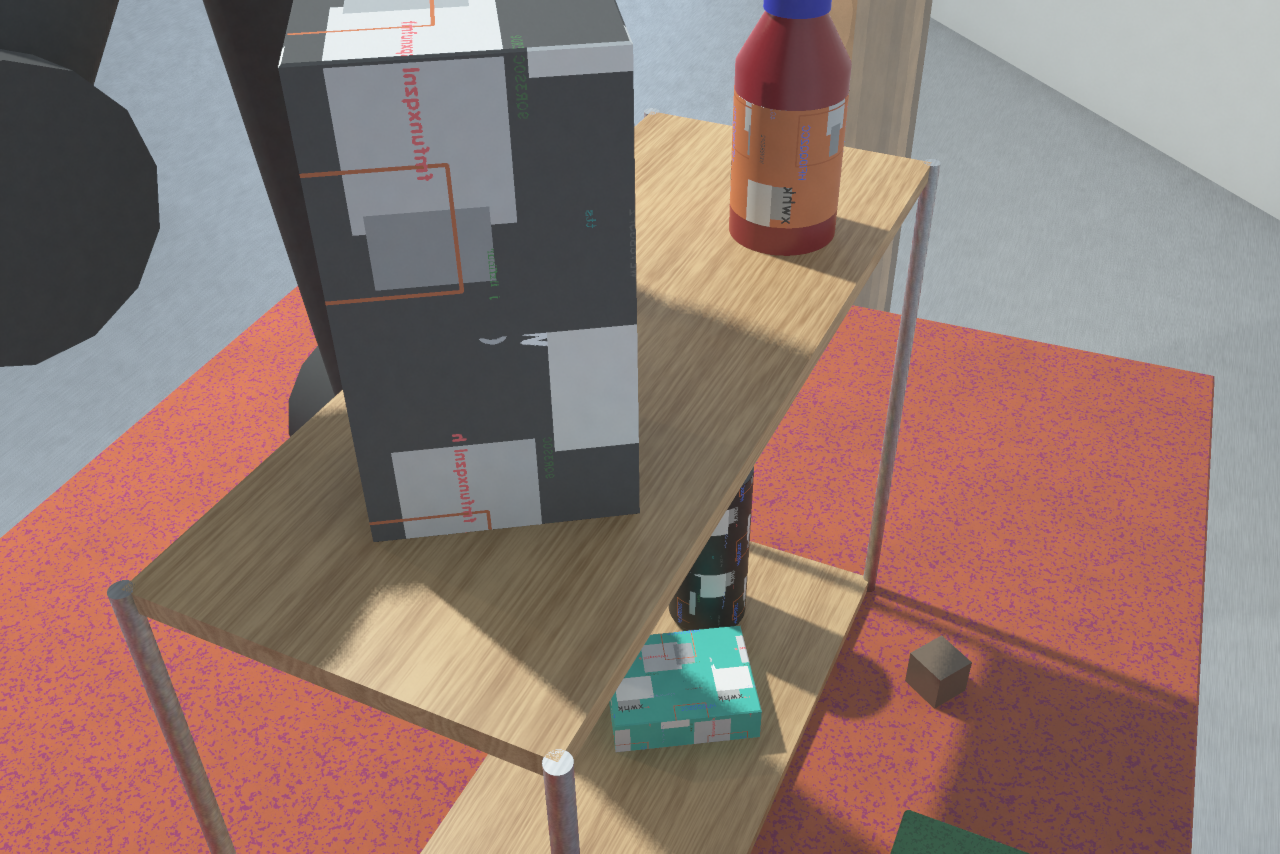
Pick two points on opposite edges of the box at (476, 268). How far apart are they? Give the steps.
Real size ≈ 9.5 cm
Edges: (319, 271), (635, 266)
Apparent size = √((635 - 319)² + (271 - 266)²) = 316 px
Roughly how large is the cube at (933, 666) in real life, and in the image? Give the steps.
Real size ≈ 3.9 cm
Edges: (916, 649), (959, 692)
Apparent size = √((959 - 916)² + (692 - 649)²) = 61 px
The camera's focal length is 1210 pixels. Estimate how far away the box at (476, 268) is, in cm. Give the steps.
Depth = focal length × real size / apparent size = 1210 × 9.5 / 316 = 36.4 cm
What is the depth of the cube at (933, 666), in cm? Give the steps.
Depth = focal length × real size / apparent size = 1210 × 3.9 / 61 = 77.4 cm
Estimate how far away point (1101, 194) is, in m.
3.17
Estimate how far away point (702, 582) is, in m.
0.78
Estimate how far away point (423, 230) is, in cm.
35.8
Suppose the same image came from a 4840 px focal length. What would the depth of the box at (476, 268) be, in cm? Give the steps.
Depth = focal length × real size / apparent size = 4840 × 9.5 / 316 = 145.5 cm
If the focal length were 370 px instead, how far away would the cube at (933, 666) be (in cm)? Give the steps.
Depth = focal length × real size / apparent size = 370 × 3.9 / 61 = 23.7 cm
